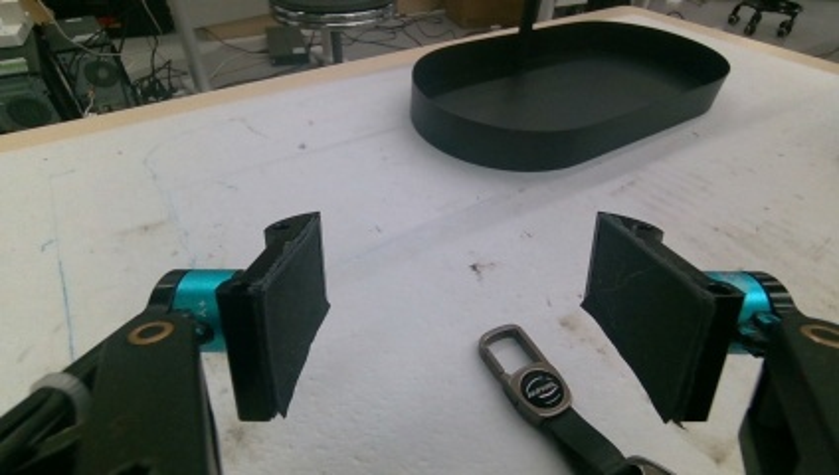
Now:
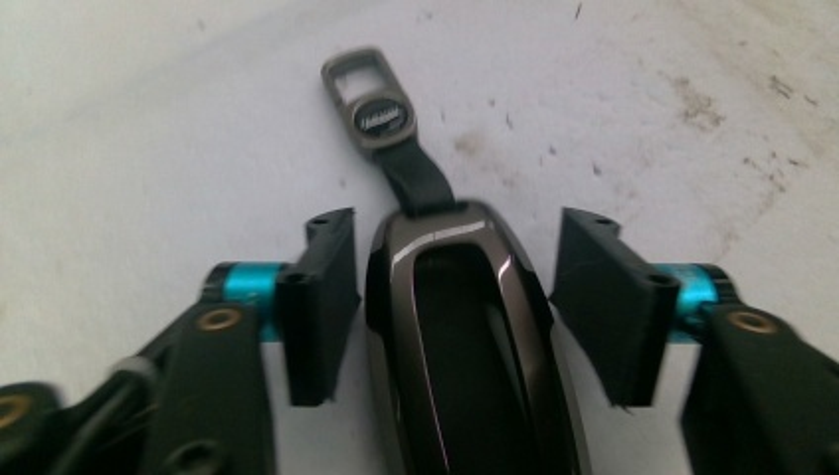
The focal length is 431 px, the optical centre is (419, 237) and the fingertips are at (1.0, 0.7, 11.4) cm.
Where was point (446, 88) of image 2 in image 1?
[547, 283]
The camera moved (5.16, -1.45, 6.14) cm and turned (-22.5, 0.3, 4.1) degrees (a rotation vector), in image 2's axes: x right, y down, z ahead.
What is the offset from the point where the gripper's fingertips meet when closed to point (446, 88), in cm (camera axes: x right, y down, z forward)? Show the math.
In image 1: (547, 283)
Lens distortion: small
Corrected for the turn = (547, 283) rotated by (22.5, -0.3, -4.1) degrees = (546, 100)
Disparity in x = 546 - 446 = 100 px
Pixels from centre = 546 - 419 = 127 px
Depth = (focal length * move right - pixels from centre * move ahead) / disparity = (431 * 5.16 - 127 * 6.14) / 100 = (2223.96 - 779.78) / 100 = 1444.18 / 100 = 14.4 cm
Right of the camera = (x - centre x) * depth / focal length = (446 - 419) * 14.4 / 431 = 0.9 cm
Down from the camera = (y - centre y) * depth / focal length = (88 - 237) * 14.4 / 431 = -5.0 cm
From the fingertips = (right, down, depth) - fingertips = (0.9, -5.0, 14.4) - (1.0, 0.7, 11.4) = (-0.1, -5.7, 3.0) cm
Between the fingers? no
